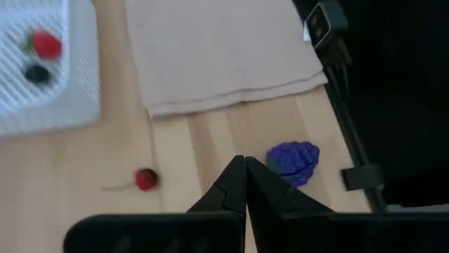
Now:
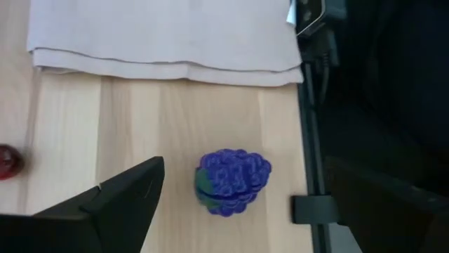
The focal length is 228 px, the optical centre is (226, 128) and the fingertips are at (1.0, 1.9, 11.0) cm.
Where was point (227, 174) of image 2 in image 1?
[289, 158]
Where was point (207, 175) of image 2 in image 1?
[275, 162]
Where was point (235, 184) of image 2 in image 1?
[296, 164]
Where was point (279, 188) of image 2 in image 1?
[330, 165]
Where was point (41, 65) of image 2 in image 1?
[153, 115]
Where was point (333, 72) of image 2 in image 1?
[349, 68]
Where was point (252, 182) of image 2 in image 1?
[307, 161]
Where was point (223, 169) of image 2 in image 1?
[285, 155]
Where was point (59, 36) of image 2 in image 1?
[158, 94]
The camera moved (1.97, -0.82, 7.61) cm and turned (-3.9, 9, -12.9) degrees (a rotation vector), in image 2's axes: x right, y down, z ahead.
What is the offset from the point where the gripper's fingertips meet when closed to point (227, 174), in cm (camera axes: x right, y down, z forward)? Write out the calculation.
Same point in image 1: (289, 158)
Lens distortion: small
With the camera's turn undone = (289, 158) rotated by (3.9, -9, 12.9) degrees = (245, 151)
Parallax in y = 151 − 174 = -23 px
Pixels from centre = 151 − 128 = 23 px
Depth = (focal length × move down − pixels from centre × move ahead) / parallax = (228 × (-0.82) − 23 × 7.61) / (-23) = (-186.96 − 175.03) / (-23) = -361.99 / (-23) = 15.7 cm
Right of the camera = (x − centre x) × depth / focal length = (227 − 226) × 15.7 / 228 = 0.1 cm
Down from the camera = (y − centre y) × depth / focal length = (174 − 128) × 15.7 / 228 = 3.2 cm
From the fingertips = (right, down, depth) − fingertips = (0.1, 3.2, 15.7) − (1.0, 1.9, 11.0) = (-0.9, 1.3, 4.7) cm
Between the fingers? no
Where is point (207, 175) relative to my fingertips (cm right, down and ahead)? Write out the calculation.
Same point in image 1: (275, 162)
Lens distortion: small
With the camera's turn undone = (275, 162) rotated by (3.9, -9, 12.9) degrees = (232, 152)
Parallax in x = 232 − 207 = 25 px
Pixels from centre = 232 − 226 = 6 px
Depth = (focal length × move right − pixels from centre × move ahead) / parallax = (228 × 1.97 − 6 × 7.61) / 25 = (449.16 − 45.66) / 25 = 403.5 / 25 = 16.1 cm
Right of the camera = (x − centre x) × depth / focal length = (207 − 226) × 16.1 / 228 = -1.3 cm
Down from the camera = (y − centre y) × depth / focal length = (175 − 128) × 16.1 / 228 = 3.3 cm
From the fingertips = (right, down, depth) − fingertips = (-1.3, 3.3, 16.1) − (1.0, 1.9, 11.0) = (-2.3, 1.4, 5.1) cm
Between the fingers? no
